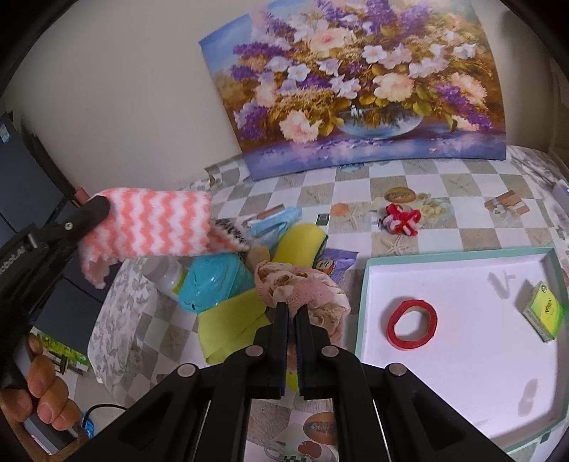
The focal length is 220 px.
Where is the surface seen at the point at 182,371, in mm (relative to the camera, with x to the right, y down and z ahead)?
(-38, 44, 64)

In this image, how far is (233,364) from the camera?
0.07m

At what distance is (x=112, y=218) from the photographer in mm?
115

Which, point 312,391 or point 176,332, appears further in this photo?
point 176,332

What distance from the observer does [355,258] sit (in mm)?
243

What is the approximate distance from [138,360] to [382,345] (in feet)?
1.44

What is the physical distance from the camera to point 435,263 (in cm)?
21.4

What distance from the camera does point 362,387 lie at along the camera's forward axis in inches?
2.23

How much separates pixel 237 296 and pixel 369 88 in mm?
401

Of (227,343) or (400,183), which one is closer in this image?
(227,343)

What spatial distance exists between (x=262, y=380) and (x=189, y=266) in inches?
15.92

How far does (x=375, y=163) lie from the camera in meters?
0.38

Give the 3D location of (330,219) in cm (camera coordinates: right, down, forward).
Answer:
(6.8, -4.9, 34.0)

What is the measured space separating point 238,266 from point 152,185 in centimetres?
79.5

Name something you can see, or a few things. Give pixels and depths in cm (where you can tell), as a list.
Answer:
- pink-and-white zigzag cloth (156,222): 12.8 cm
- table (444,220): 25.4 cm
- red ring (412,325)
- bunched pink floral cloth (302,287): 12.8 cm
- white tray (462,355): 15.4 cm

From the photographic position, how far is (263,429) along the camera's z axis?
0.627ft

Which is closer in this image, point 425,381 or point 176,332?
point 425,381

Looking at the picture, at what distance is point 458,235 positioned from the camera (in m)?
0.23
